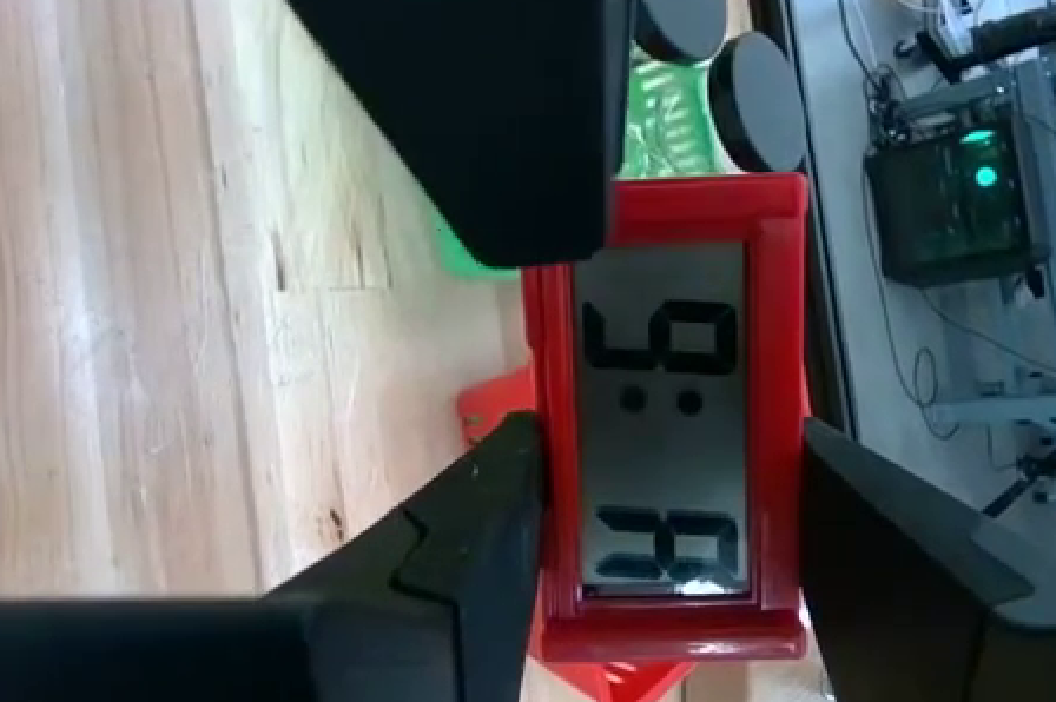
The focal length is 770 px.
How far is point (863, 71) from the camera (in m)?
2.87
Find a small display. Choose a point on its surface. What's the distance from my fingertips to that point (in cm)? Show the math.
Where the fingertips would meet: at (665, 448), depth ≈ 10.9 cm
Small display: at (663, 352), depth ≈ 9.4 cm
Forward = object depth - fingertip depth = 9.4 - 10.9 = -1.5 cm
Right of the fingertips ≈ -0.2 cm
Down from the fingertips ≈ -1.4 cm
Straight-line distance = √(forward² + right² + down²) = √((-1.5)² + (-0.2)² + (-1.4)²) = 2.1 cm
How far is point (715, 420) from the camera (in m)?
0.10
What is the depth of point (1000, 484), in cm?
337.7
